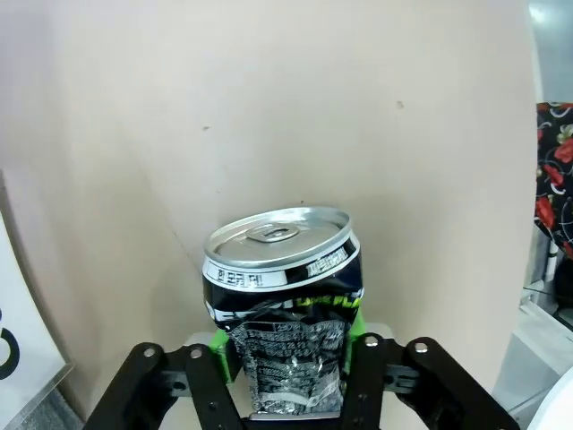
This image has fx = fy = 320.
1. Can you tell how far the bare tabletop at (269,107) is from the camera (m)?
0.129 metres
2. Can you tell how far the surface at (170,241) is from the camera (m)?
0.140 metres
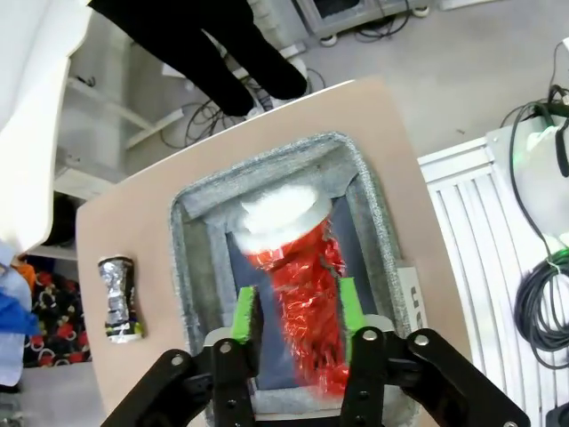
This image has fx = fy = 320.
3. Can you tell how far the surface at (62,243) is from the camera (m)?
1.725 metres
4. Can you tell how far the black-and-silver can at (120,298) is from the camera (m)?
0.416 metres
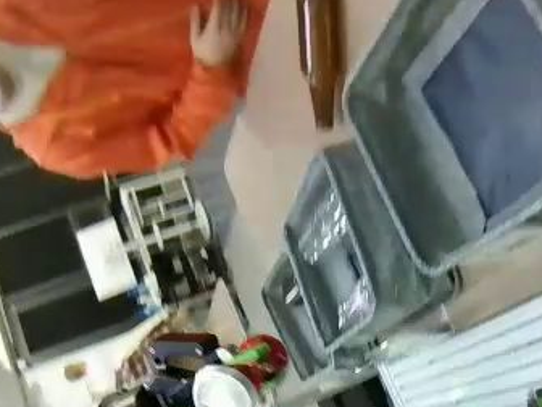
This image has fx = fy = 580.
5. Can you tell how far the basket at (512,107) is from the camera (m)?
0.497 metres
6. Can you tell how far the surface at (312,175) is from the camera (m)?
0.781 metres
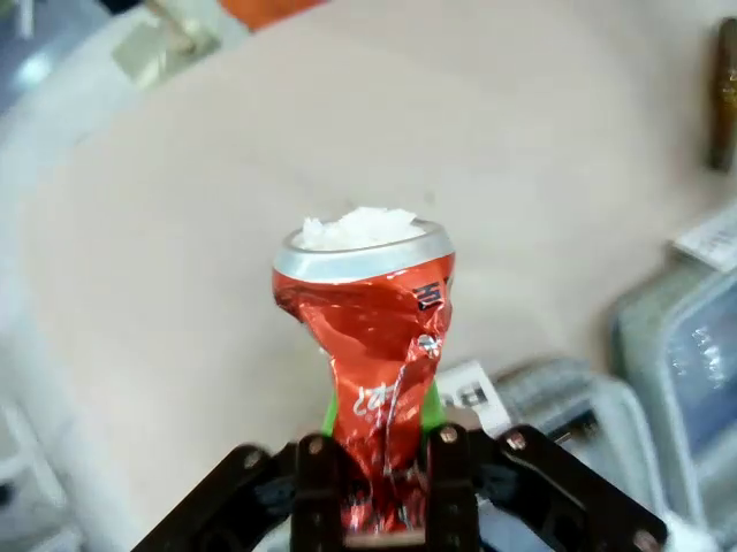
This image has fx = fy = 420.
7. Can you tell how far the crushed red can at (373,334) is from the camera (m)?
0.110 metres
8. Can you tell how far the surface at (339,474) is from the camera (m)?
0.100 metres
